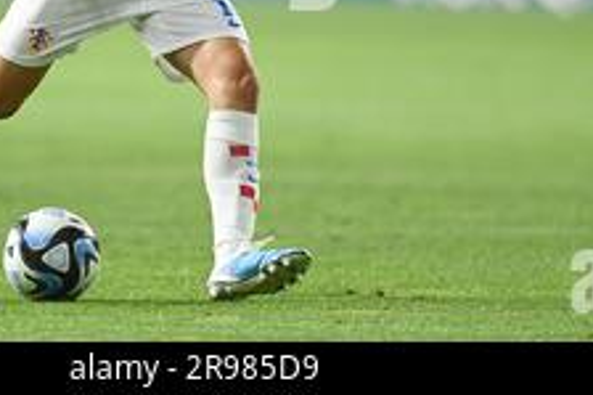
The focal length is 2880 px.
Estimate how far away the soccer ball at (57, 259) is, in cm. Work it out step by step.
Edges: (1, 254), (100, 254)
Real size ≈ 30.8 cm
Size in pixels = 100 − 1 = 99 px
Depth = focal length × real size / size in pixels = 2880 × 30.8 / 99 = 896.0 cm
